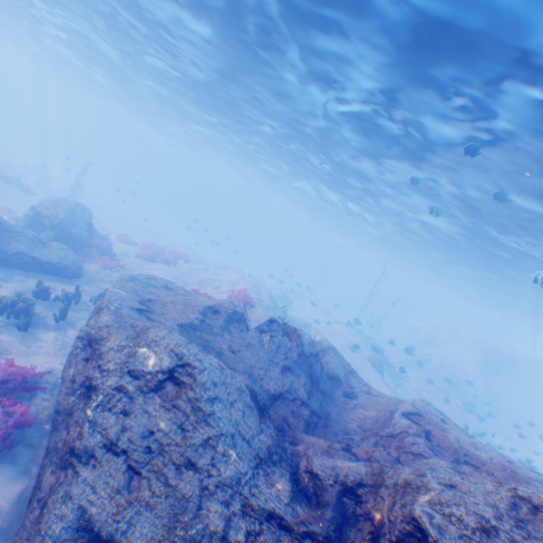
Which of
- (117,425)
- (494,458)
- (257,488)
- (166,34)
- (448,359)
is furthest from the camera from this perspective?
(448,359)

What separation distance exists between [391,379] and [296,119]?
19153mm

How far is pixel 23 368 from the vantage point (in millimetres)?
7577

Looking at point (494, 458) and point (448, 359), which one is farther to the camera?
point (448, 359)

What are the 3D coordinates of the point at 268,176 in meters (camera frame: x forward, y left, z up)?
(41.73, 0.53, 11.01)

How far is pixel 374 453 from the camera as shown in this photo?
701cm

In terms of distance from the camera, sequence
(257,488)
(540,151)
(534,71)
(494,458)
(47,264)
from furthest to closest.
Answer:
1. (47,264)
2. (540,151)
3. (534,71)
4. (494,458)
5. (257,488)

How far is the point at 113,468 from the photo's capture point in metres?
5.32

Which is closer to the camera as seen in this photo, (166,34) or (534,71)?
(534,71)

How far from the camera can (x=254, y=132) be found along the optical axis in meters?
26.9

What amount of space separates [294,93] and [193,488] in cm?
1682

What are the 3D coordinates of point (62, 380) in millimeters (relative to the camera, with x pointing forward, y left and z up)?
(7187, 4366, -2283)

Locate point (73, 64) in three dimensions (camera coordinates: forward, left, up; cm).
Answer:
(3831, 2190, 2275)

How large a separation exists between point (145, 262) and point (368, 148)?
14.1 m

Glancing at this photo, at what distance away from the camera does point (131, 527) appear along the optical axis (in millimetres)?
4770

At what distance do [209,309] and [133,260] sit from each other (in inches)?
508

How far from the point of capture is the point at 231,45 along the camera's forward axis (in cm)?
1577

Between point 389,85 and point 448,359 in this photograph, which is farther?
point 448,359

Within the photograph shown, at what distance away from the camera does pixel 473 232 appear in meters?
23.1

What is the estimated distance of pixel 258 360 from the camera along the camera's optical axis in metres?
8.82

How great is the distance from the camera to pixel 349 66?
12839 mm

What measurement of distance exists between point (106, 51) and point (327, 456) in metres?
31.9

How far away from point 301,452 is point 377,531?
1.69 meters
